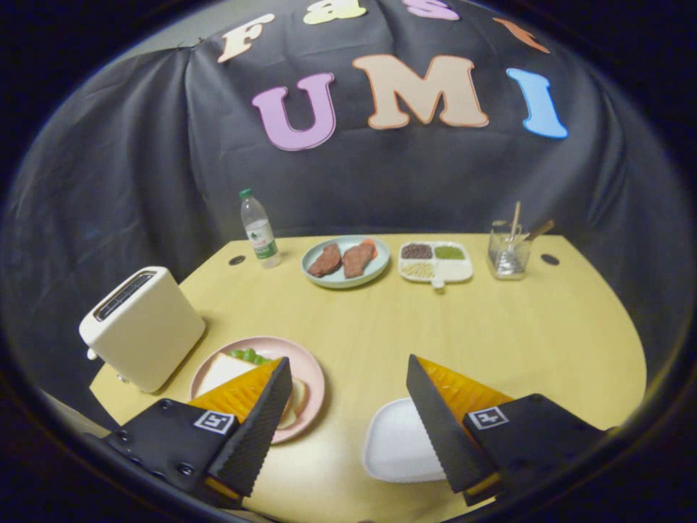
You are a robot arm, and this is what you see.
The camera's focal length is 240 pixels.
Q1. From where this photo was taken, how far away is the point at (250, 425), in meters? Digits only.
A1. 0.066

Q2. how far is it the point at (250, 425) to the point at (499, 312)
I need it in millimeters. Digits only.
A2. 416

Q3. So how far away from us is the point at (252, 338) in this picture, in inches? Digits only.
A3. 13.4

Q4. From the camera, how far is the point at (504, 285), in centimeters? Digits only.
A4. 40.6

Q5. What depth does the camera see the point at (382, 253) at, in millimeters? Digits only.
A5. 557

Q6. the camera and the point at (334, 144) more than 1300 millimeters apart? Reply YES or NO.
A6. NO.

